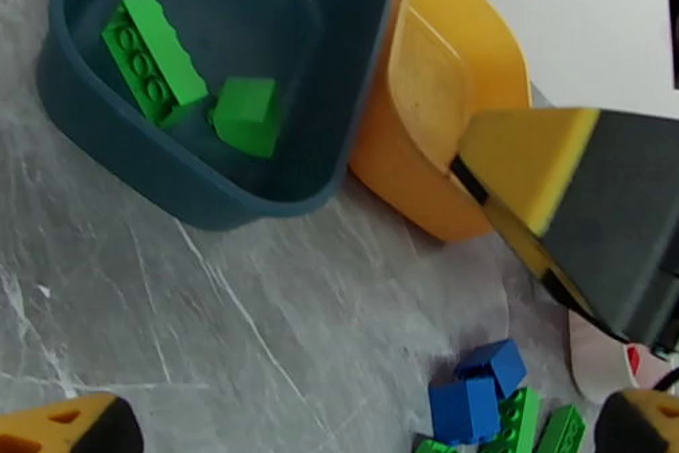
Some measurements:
**Is the small green square lego at 244,117 to the left of the fingers?**
Yes

**Will the fingertips stop short of the small green square lego at 244,117 if the gripper is pushed forward 10 cm?**
Yes

